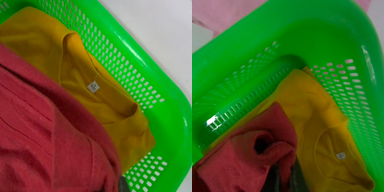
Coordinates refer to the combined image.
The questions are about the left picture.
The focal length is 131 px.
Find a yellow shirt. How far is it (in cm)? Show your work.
Location: (103, 106)
Endpoints: (16, 12), (146, 153)
Span in pixels = √((146 − 16)² + (153 − 12)²) = 192 px
Physical span ≈ 28.2 cm
Distance from the camera = focal length × physical span ÷ span in pixels = 131 × 28.2 ÷ 192 = 19.2 cm
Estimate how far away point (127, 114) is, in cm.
19.3
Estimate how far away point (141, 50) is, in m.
0.160
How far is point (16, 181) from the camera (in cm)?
13.2
